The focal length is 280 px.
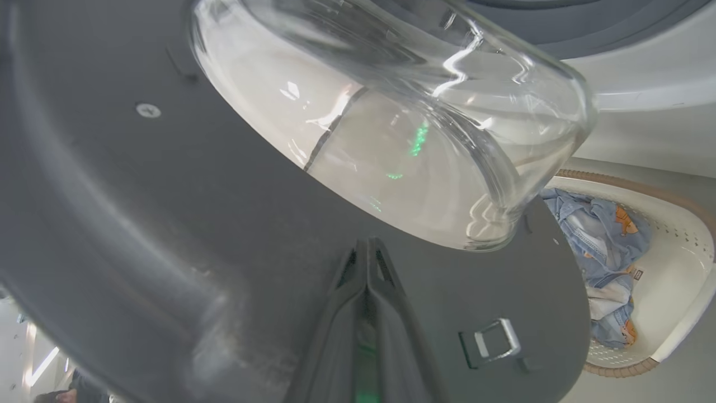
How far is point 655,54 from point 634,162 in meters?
0.226

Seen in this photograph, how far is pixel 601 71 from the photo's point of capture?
0.261m

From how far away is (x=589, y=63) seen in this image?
25.9 centimetres

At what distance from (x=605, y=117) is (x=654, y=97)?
0.225ft

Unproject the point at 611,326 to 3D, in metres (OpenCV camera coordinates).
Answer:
(0.348, 0.169, 0.361)

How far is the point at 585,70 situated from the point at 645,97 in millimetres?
62

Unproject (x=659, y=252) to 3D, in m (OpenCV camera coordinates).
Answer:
(0.409, 0.068, 0.351)

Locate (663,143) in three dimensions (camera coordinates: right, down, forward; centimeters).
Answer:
(37.0, -7.1, 31.2)

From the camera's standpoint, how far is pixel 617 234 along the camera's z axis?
345 millimetres

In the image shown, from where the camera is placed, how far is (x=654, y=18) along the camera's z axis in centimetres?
18.1

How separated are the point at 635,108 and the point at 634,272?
0.763 feet

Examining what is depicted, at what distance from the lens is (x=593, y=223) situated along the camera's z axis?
0.362 m

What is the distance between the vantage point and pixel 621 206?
353 millimetres

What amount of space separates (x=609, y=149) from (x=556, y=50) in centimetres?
22.2

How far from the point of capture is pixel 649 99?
0.255 metres

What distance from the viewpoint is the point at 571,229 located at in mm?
385

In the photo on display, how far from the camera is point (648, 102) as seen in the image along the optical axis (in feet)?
0.849
